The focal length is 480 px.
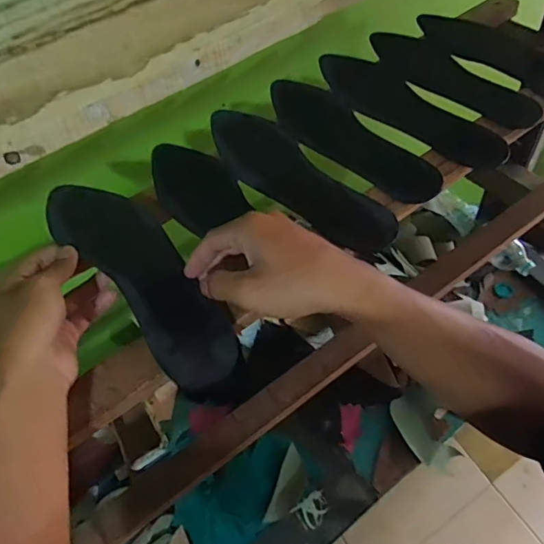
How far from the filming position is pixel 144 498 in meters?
0.56

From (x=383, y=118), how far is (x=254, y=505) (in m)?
0.58

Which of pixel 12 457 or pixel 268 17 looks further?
pixel 12 457

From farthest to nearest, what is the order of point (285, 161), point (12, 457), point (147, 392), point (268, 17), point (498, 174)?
point (498, 174), point (285, 161), point (147, 392), point (12, 457), point (268, 17)

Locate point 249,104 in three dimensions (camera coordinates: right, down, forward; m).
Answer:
(-0.032, -0.246, 0.678)

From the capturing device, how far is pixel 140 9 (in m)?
0.24

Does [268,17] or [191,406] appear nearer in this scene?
[268,17]

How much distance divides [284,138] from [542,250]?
116.7 cm

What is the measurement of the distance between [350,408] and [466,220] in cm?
43.4

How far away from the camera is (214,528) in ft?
2.37

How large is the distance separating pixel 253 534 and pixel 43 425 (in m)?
0.51

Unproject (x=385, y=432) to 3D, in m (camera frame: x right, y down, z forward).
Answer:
(0.183, 0.255, 0.781)

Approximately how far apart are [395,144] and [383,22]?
13.42 inches

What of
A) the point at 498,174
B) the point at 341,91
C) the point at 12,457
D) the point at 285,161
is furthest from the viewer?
the point at 498,174

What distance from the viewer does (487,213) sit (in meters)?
0.88

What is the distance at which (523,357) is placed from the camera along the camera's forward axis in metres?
0.34

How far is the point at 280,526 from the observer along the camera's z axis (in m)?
0.72

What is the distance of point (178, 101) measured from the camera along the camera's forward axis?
613 millimetres

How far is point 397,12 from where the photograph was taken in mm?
691

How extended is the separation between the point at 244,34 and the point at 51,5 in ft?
0.36

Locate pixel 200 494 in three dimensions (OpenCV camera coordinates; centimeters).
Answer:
(-10.6, 32.7, 73.7)

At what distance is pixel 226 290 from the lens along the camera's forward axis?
0.32m
